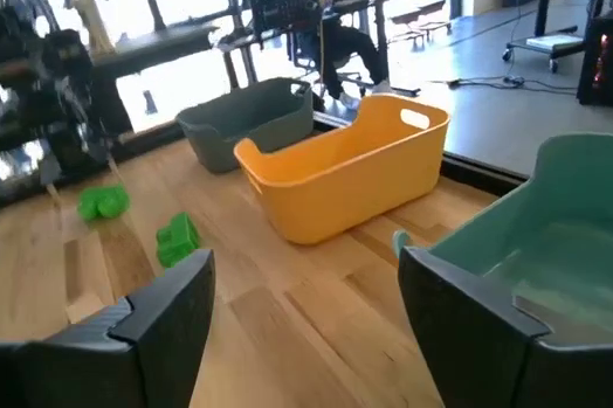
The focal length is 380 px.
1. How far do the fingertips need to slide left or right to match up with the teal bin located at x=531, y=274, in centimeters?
Looks like 18.0 cm to the right.
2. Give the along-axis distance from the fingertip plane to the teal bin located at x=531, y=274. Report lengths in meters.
0.146 m along the approach axis.
